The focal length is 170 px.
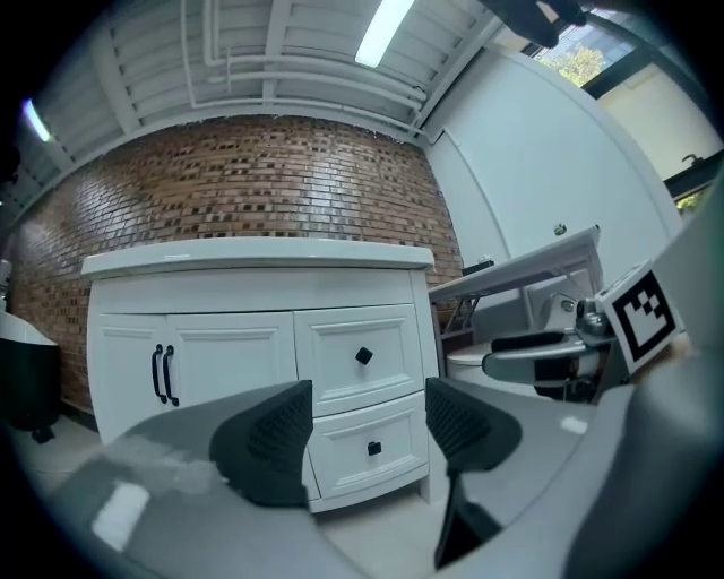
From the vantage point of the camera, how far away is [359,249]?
37.7cm

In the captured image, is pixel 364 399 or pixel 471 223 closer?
pixel 364 399

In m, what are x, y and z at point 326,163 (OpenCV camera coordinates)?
(-0.259, -0.891, 1.021)

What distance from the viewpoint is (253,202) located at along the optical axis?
81.6cm

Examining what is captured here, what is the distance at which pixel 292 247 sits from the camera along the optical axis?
33.1cm

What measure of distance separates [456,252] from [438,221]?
0.912ft

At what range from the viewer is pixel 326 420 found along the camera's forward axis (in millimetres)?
296

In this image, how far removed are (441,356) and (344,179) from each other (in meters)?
1.212

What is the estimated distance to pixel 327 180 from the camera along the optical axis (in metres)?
0.987

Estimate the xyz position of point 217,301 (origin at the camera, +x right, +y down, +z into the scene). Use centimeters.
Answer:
(-30.3, 2.3, 29.2)

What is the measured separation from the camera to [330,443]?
28.9cm

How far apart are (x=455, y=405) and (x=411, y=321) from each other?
1.189 ft

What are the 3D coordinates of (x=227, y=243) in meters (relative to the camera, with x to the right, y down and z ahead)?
(-0.275, -0.095, 0.288)

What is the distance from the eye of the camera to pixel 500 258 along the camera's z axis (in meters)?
0.916

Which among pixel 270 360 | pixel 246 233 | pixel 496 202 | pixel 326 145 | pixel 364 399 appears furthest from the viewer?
pixel 326 145

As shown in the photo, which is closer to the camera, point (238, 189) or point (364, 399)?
point (364, 399)

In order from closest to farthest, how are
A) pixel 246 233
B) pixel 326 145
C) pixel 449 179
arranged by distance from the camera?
1. pixel 246 233
2. pixel 326 145
3. pixel 449 179

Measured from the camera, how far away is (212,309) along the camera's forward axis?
0.285m

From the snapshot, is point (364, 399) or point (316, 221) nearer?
point (364, 399)

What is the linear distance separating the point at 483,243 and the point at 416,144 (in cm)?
131.8

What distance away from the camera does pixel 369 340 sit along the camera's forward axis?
37.4cm

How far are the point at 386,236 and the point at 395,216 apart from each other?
0.621 ft

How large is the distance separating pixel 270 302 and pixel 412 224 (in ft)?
3.435
